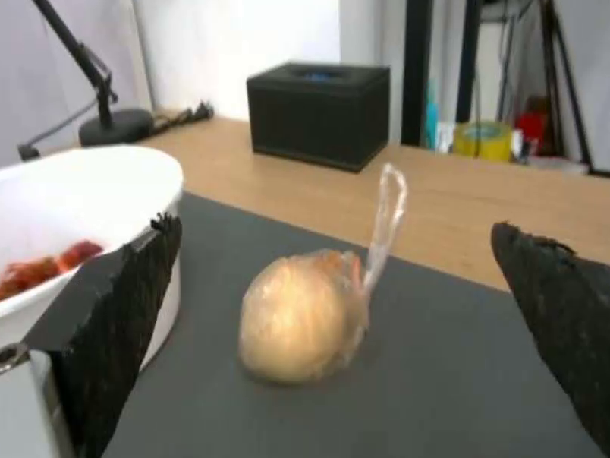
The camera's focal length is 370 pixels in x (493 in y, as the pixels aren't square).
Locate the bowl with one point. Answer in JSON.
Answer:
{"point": [38, 207]}
